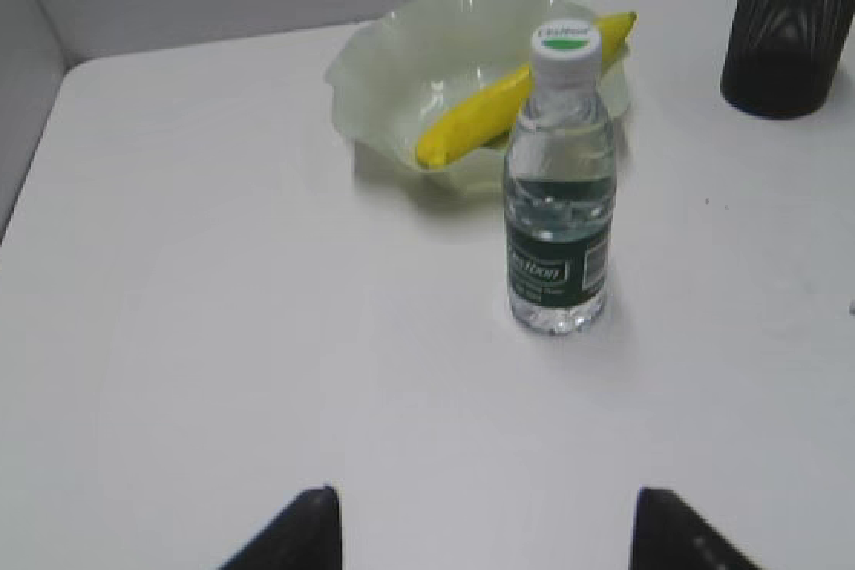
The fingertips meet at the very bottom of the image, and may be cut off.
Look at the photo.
Does the end effector have to travel left to line up with the bottle at pixel 561,169? No
tell me up or down in the wrist image to point at the bottle at pixel 561,169
Tell me briefly. Up, in its own frame.
How far ahead, along the approach direction, is the bottle at pixel 561,169 from the gripper fingers? Roughly is fine. Tell me briefly. 258 millimeters forward.
